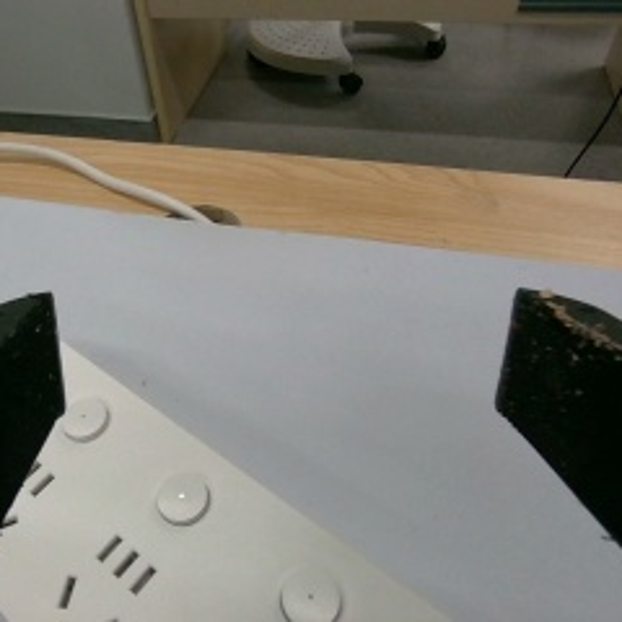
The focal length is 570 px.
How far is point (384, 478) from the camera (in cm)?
18.9
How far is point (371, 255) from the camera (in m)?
0.265
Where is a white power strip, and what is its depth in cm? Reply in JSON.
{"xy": [143, 537], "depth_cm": 14.9}
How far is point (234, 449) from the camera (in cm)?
20.1
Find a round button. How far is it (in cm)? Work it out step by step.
Pixel: (182, 493)
Opposite edges: (156, 500), (208, 500)
Apparent size = 208 − 156 = 52 px
Real size ≈ 1.4 cm
Distance from the camera = focal length × real size ÷ apparent size = 570 × 1.4 ÷ 52 = 15.3 cm
